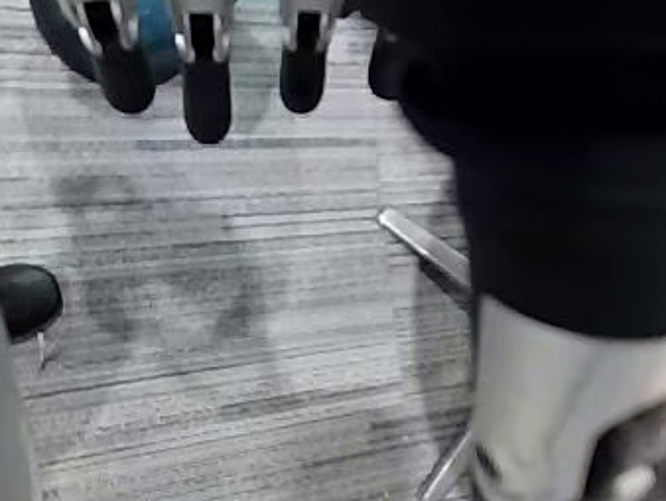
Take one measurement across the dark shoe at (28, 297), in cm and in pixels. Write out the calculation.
Real span ~ 6.2 cm
Edge pixels: (16, 265), (41, 329)
Apparent span = sqrt((41 - 16)**2 + (329 - 265)**2) = 69 px
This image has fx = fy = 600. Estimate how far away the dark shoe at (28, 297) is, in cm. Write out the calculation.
Depth = focal length * real span / apparent span = 600 * 6.2 / 69 = 53.9 cm
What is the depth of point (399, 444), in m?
0.672
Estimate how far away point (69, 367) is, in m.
0.561
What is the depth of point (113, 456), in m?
0.568
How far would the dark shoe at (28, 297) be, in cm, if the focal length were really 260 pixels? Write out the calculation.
Depth = focal length * real span / apparent span = 260 * 6.2 / 69 = 23.4 cm
